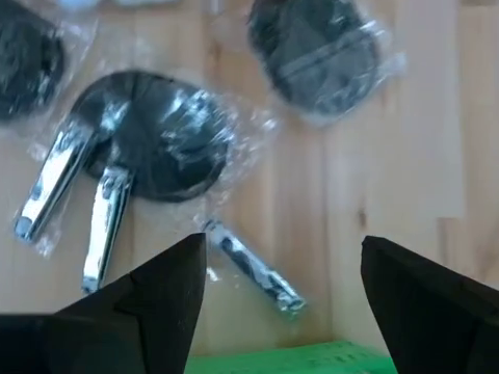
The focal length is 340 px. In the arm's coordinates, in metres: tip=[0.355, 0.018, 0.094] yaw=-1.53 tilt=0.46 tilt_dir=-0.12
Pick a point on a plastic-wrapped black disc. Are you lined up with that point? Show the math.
Plastic-wrapped black disc: at (315, 46)
Going straight down, the gripper lands at: (254, 233)
Error right in the picture: about 0.036 m
Error up in the picture: about 0.118 m
Picture right, in the arm's axes = (cos(yaw), sin(yaw)) = (cos(-1.53), sin(-1.53)) = (0.041, -0.999)
Picture up, in the arm's axes = (-sin(yaw), cos(yaw)) = (0.999, 0.041)
Move = error right * picture right + error up * picture up = 0.036 * (0.041, -0.999) + 0.118 * (0.999, 0.041) = (0.119, -0.031) m
Goal = tip + move = (0.355, 0.018) + (0.119, -0.031) = (0.474, -0.013) m
Distance to move = sqrt(0.119^2 + (-0.031)^2) = 0.123 m
Lined up (within 0.02 m)? 0.123 >= 0.02, so no
